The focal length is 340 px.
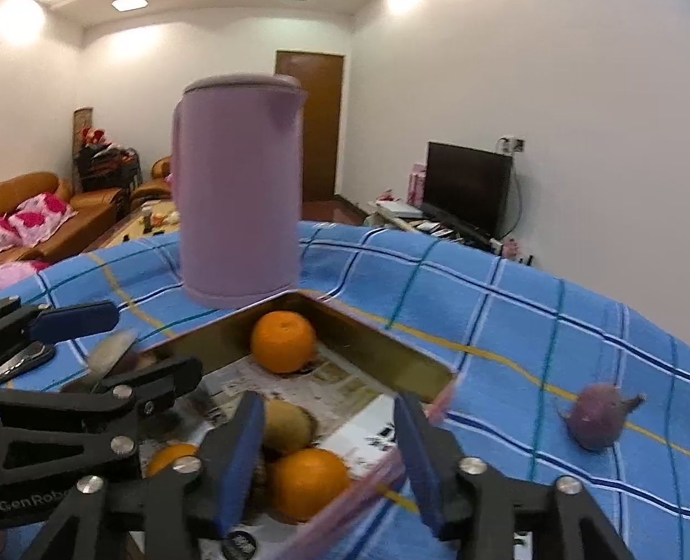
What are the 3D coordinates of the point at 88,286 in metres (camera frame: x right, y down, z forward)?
(-0.283, 0.000, 0.297)

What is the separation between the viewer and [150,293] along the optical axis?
33.1 cm

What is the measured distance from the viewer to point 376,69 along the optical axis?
309.8 cm

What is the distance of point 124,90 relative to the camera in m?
3.07

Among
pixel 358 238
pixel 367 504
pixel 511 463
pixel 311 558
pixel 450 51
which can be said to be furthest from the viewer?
pixel 450 51

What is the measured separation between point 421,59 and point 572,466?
2912mm

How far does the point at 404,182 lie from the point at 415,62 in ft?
3.58

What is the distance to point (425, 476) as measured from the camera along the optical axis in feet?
0.24

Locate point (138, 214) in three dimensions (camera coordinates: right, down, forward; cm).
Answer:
(-131.3, -45.4, 186.8)

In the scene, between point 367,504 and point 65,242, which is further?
point 65,242

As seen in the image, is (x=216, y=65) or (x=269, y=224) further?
(x=216, y=65)

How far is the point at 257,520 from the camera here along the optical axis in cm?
13.3

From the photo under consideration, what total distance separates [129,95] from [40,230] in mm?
2579

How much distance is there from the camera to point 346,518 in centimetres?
12.2

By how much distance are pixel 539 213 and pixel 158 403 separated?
5.703 ft

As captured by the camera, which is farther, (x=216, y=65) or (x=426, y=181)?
(x=216, y=65)

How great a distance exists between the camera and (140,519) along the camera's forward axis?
0.164ft

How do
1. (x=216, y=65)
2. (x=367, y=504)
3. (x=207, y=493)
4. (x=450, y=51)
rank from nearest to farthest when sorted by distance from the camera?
(x=207, y=493) < (x=367, y=504) < (x=450, y=51) < (x=216, y=65)

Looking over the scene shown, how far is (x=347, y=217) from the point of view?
3715 mm

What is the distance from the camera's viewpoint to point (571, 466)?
16.9 cm

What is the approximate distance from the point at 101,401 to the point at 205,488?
0.176 feet

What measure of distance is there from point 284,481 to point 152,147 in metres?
4.46

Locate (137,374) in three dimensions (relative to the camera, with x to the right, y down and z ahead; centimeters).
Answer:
(-7.9, 3.5, 10.8)
